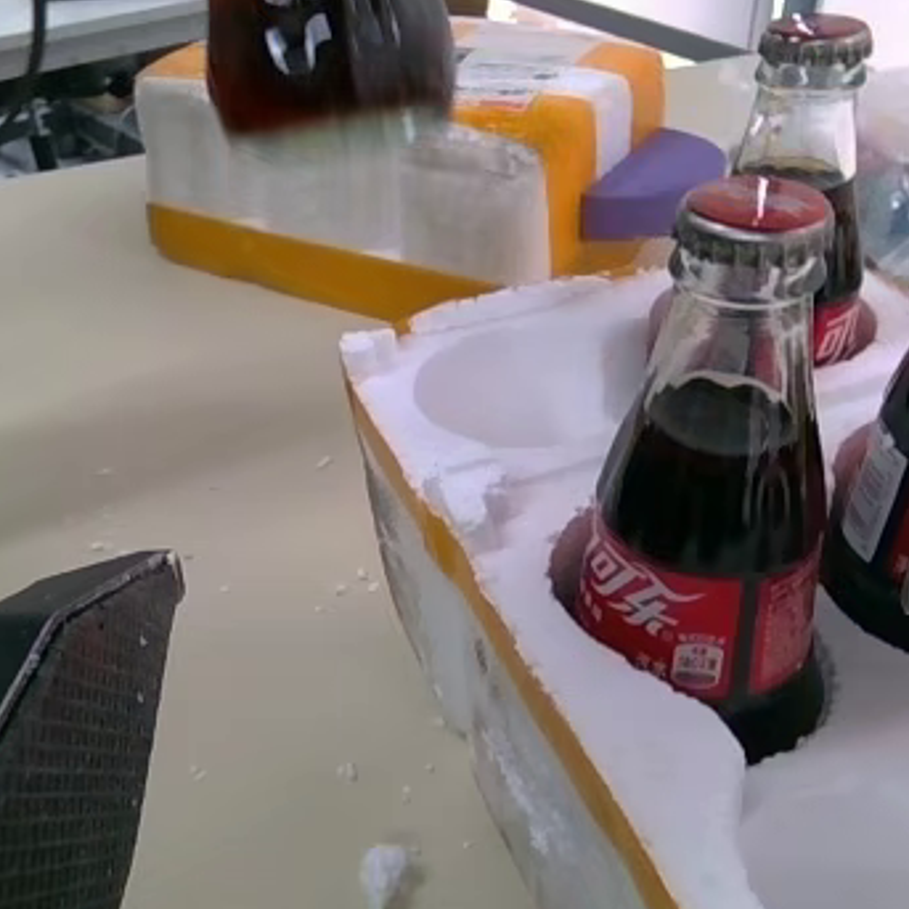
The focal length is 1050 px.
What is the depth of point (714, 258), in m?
0.185
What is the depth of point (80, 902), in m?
0.074
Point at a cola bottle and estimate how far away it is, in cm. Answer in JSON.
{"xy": [698, 584], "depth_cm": 21.1}
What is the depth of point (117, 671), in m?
0.084
